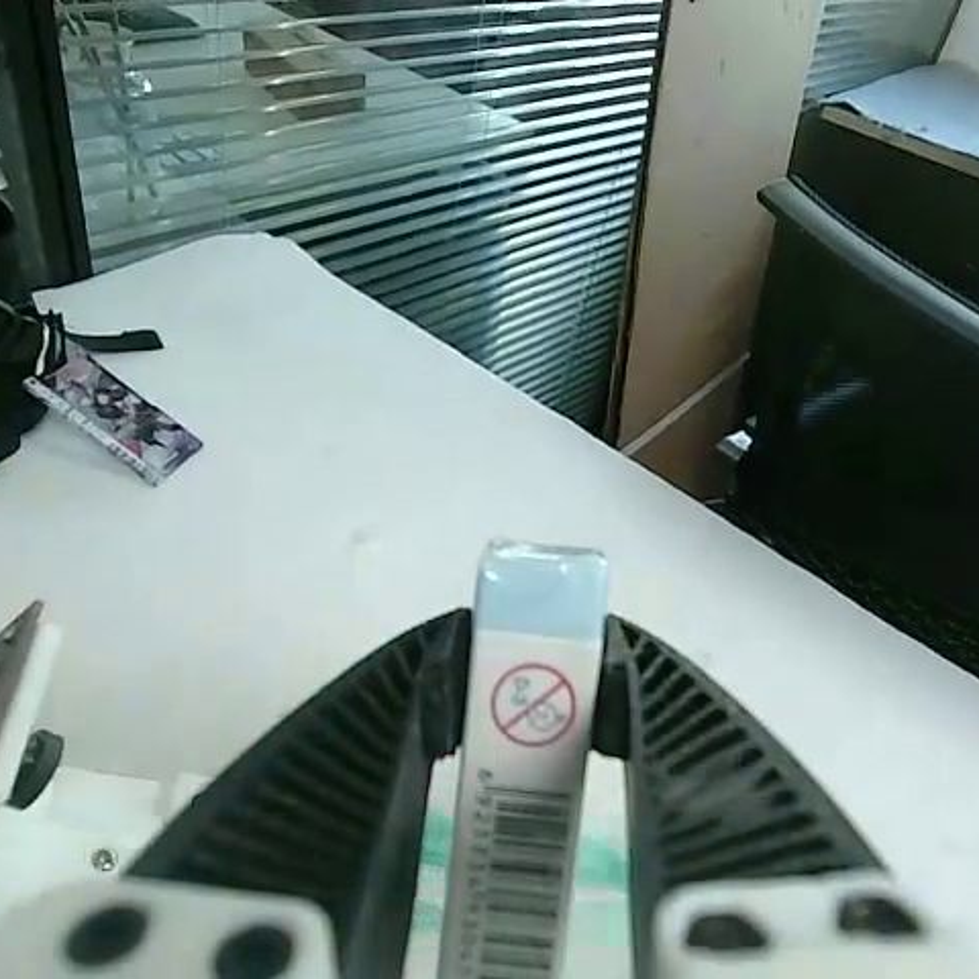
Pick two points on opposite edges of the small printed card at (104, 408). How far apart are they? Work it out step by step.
Physical span ≈ 9.2 cm
Endpoints: (57, 372), (178, 466)
Span in pixels = √((178 − 57)² + (466 − 372)²) = 153 px
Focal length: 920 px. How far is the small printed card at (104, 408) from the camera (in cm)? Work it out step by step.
Distance from the camera = focal length × physical span ÷ span in pixels = 920 × 9.2 ÷ 153 = 55.3 cm
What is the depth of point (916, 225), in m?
1.51
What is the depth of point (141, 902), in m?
0.07
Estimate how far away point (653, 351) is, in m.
1.34
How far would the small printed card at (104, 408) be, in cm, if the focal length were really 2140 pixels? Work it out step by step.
Distance from the camera = focal length × physical span ÷ span in pixels = 2140 × 9.2 ÷ 153 = 128.7 cm
